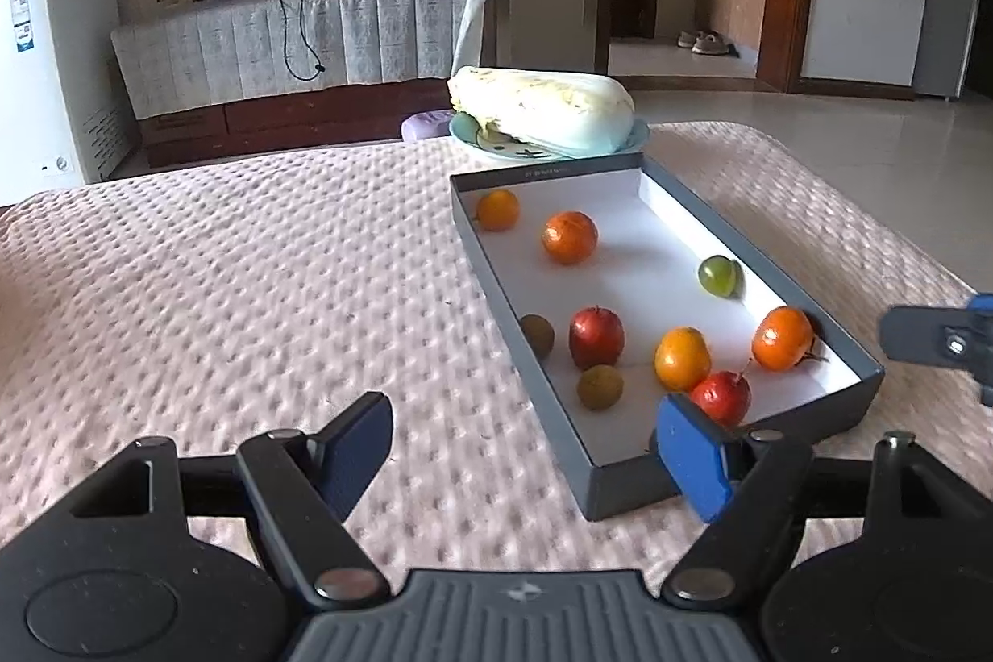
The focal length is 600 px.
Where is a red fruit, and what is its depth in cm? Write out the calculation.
Position in the image: (597, 338)
Edges: (591, 306), (600, 365)
Apparent size = sqrt((600 - 591)**2 + (365 - 306)**2) = 60 px
Actual size ~ 3.3 cm
Depth = focal length * actual size / apparent size = 600 * 3.3 / 60 = 33.0 cm
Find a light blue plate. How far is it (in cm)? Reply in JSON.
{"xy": [463, 131], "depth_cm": 60.9}
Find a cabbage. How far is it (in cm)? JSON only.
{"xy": [570, 113], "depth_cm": 55.6}
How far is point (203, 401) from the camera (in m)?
0.314
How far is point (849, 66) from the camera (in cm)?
257.3
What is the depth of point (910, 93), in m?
2.727
